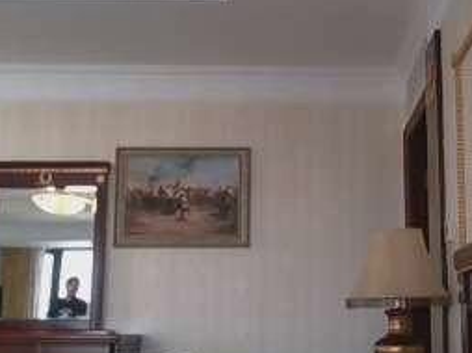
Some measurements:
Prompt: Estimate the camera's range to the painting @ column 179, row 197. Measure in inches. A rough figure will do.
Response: 170 in

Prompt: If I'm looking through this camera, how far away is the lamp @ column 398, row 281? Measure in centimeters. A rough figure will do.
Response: 286 cm

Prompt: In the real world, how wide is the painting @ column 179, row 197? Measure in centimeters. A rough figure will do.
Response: 79 cm

